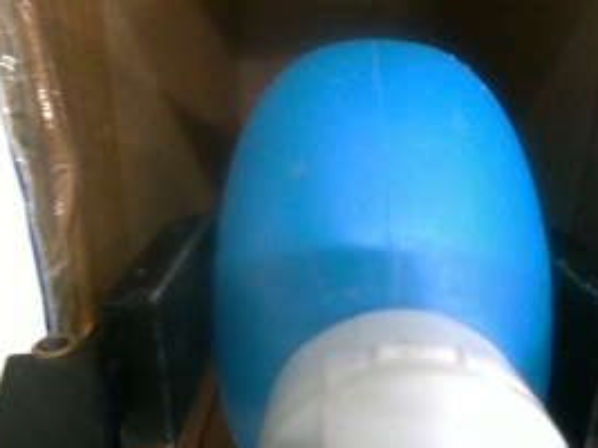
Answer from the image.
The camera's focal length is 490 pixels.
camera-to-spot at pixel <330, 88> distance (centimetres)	8.0
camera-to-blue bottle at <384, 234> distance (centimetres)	7.0
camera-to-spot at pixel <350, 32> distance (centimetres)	21.9
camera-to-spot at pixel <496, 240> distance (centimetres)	7.3
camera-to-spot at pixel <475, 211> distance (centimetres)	7.3
